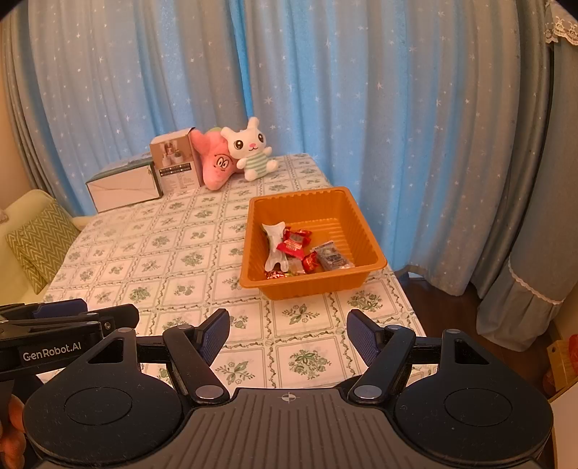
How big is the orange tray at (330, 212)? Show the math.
Physical size ≈ 21.2 cm
Opposite edges: (243, 251), (372, 234)
Size in pixels = sqrt((372 - 243)^2 + (251 - 234)^2) = 130 px
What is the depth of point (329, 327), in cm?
37.6
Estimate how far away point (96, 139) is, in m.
1.02
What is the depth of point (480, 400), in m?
0.04
